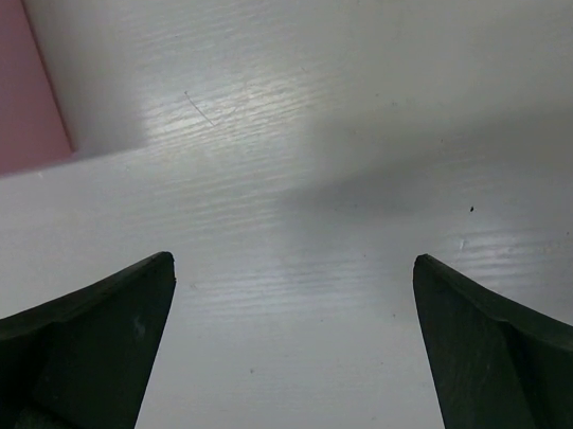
> Tell me how far into the scene the spot at <541, 4> sits, measured from the camera.
Approximately 16 centimeters
> Not the pixel distance, the real one: how far is the spot at <201, 367> from the spot at <256, 383>?
Approximately 4 centimeters
> Does the camera see the spot at <201, 367> from a shorter distance than the spot at <291, 240>? Return a boolean.
False
> How far does the camera sit from the spot at <517, 109>?
Approximately 18 centimeters
